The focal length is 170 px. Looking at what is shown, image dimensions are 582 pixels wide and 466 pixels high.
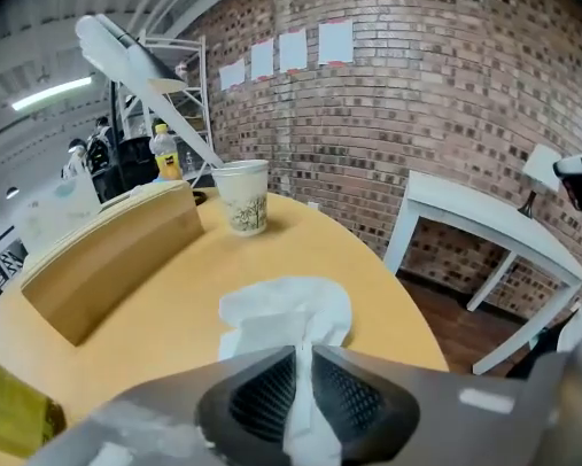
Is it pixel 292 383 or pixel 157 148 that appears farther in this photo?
pixel 157 148

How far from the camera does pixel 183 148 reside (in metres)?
1.641

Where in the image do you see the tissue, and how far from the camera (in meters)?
(284, 309), 0.131 meters

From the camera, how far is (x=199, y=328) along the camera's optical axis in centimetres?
11.6

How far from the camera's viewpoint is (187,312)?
0.424 feet

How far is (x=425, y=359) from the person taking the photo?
8.5cm

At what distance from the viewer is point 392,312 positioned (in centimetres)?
12.5

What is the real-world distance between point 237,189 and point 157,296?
0.493 ft

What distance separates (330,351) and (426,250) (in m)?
1.230

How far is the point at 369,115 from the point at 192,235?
111.4cm

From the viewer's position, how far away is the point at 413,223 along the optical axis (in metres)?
0.491

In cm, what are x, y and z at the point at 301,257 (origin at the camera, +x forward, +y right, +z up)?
(19.5, 1.2, -2.8)

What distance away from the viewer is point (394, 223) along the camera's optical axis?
1046 mm

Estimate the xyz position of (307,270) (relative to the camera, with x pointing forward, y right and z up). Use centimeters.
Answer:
(17.7, 1.7, -3.9)

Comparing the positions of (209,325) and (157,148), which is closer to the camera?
(209,325)

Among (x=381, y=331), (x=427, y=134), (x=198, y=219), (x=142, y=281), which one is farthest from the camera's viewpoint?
(x=427, y=134)

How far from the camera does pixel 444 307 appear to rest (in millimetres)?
881

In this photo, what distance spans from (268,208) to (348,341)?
0.889 ft
